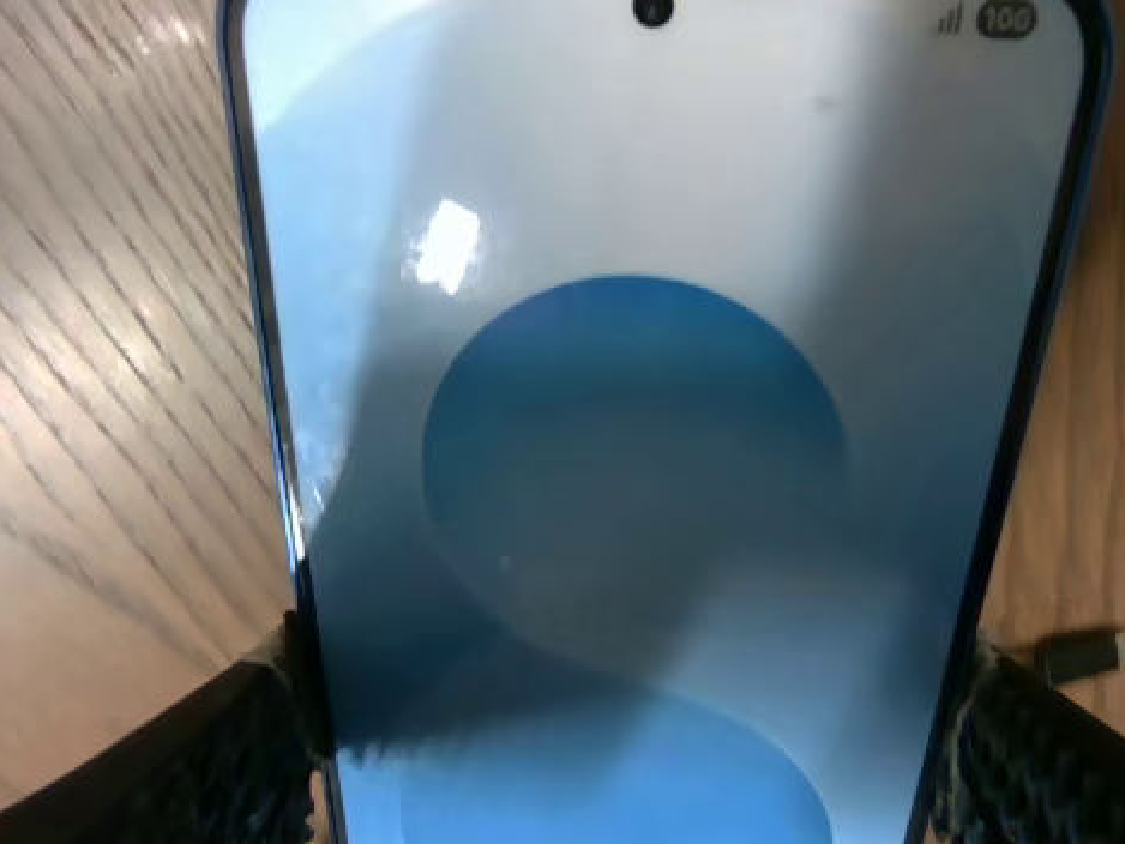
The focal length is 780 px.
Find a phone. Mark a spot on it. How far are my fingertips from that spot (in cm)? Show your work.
Where the fingertips would meet: pixel (629, 688), depth ≈ 9.5 cm
Phone: pixel (660, 219), depth ≈ 6.7 cm
Forward = object depth - fingertip depth = 6.7 - 9.5 = -2.8 cm
Right of the fingertips ≈ 0.3 cm
Down from the fingertips ≈ -5.0 cm
Straight-line distance = sqrt(forward^2 + right^2 + down^2) = sqrt((-2.8)^2 + 0.3^2 + (-5.0)^2) = 5.7 cm
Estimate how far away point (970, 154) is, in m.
0.07
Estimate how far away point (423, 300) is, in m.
0.07
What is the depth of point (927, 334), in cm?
7.1
